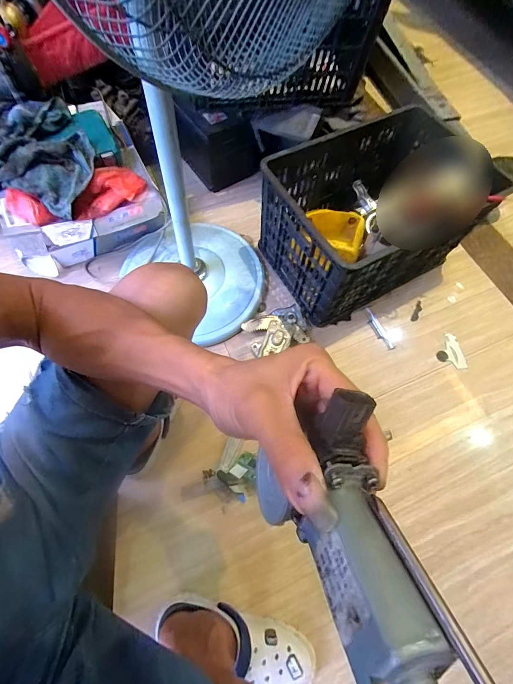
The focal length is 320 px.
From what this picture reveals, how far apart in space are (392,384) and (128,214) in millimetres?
796

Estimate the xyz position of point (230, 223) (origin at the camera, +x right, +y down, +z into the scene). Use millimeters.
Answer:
(-80, -371, 959)

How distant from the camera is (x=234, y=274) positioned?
33.14 inches

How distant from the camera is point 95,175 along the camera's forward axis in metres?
0.761

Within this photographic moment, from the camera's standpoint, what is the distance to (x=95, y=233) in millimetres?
757

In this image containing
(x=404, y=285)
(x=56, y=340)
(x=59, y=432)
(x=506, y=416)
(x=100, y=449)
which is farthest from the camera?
(x=404, y=285)

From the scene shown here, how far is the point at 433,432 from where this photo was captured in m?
0.752

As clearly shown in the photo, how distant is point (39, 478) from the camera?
1.187 feet

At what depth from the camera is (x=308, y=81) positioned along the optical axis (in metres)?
0.787

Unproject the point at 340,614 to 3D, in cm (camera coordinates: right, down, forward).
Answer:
(3.3, 10.6, 12.9)

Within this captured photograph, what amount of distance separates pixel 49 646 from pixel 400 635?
417 mm

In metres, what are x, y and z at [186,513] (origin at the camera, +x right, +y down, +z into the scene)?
(-0.145, 0.352, 0.669)

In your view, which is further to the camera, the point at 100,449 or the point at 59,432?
the point at 100,449

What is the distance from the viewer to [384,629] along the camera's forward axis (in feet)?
0.383

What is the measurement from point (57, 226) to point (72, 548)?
691mm

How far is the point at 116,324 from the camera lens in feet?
0.934

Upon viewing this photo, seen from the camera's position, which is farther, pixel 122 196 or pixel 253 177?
pixel 253 177

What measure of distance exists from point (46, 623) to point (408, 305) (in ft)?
3.035

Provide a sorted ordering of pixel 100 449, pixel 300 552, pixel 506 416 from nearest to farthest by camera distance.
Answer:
1. pixel 100 449
2. pixel 300 552
3. pixel 506 416

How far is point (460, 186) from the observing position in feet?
2.119

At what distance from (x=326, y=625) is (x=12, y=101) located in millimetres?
1330

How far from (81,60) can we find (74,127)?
0.668 ft

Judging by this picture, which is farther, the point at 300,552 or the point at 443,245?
the point at 443,245
